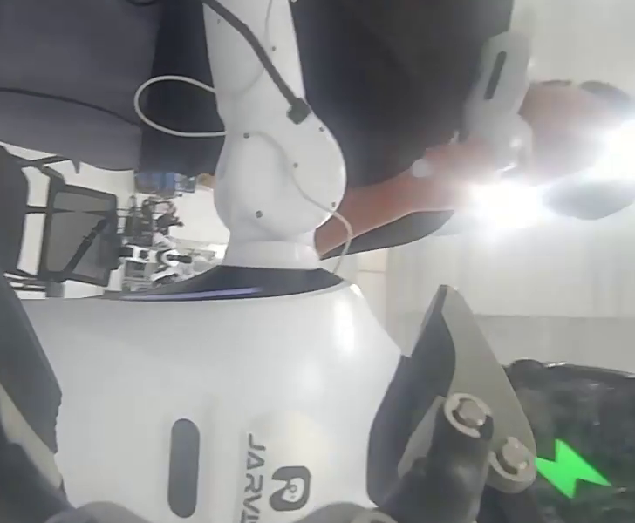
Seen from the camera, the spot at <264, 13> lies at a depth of 39cm.
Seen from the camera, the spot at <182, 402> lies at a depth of 28cm.
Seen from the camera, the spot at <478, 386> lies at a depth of 10cm.
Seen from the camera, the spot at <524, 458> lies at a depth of 9cm.
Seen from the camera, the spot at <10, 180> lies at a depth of 143cm.
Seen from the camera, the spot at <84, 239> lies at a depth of 195cm.
